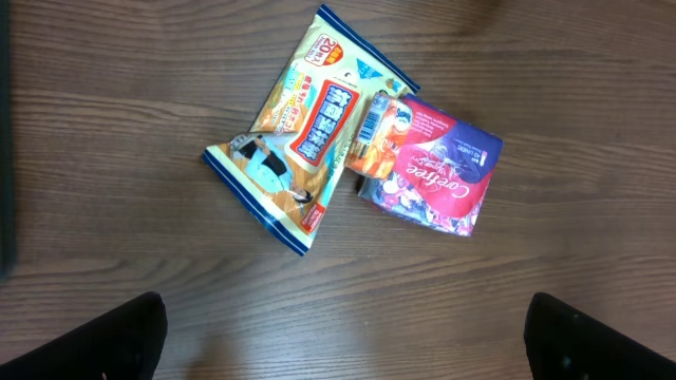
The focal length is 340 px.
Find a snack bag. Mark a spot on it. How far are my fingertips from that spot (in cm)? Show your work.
Where the fingertips would meet: pixel (335, 312), depth: about 9.5 cm
Snack bag: pixel (278, 165), depth: about 33.4 cm
Forward = object depth - fingertip depth = 33.4 - 9.5 = 23.9 cm
Right of the fingertips: about -5.8 cm
Down from the fingertips: about -5.9 cm
Straight-line distance = sqrt(forward^2 + right^2 + down^2) = sqrt(23.9^2 + (-5.8)^2 + (-5.9)^2) = 25.3 cm
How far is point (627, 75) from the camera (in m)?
0.48
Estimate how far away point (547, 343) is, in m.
0.08
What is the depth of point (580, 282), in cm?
48.9
